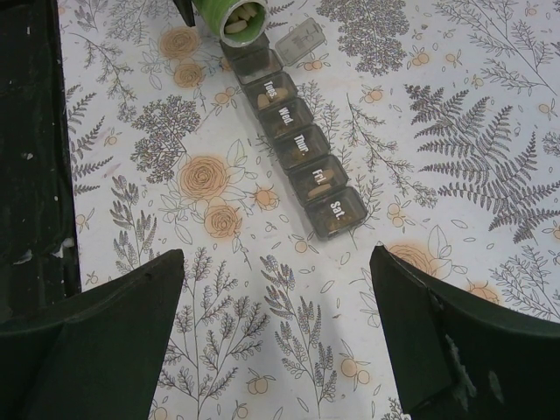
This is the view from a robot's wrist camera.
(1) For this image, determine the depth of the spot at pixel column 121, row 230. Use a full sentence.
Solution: The spot at pixel column 121, row 230 appears at a camera distance of 0.269m.
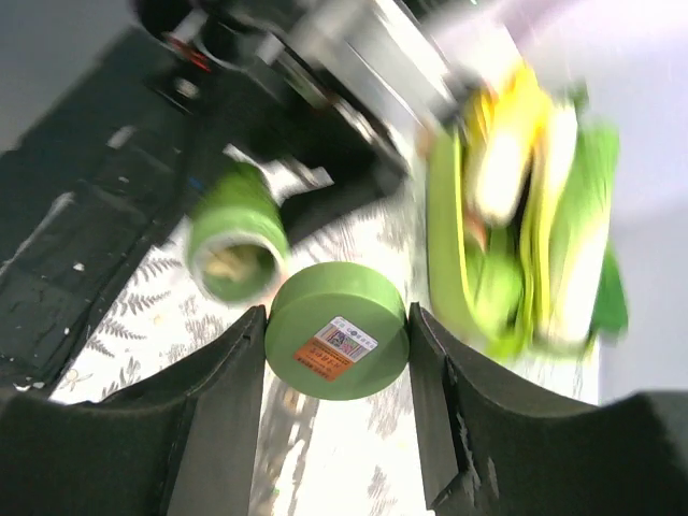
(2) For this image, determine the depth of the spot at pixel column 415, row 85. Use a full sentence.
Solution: The spot at pixel column 415, row 85 appears at a camera distance of 0.154m.
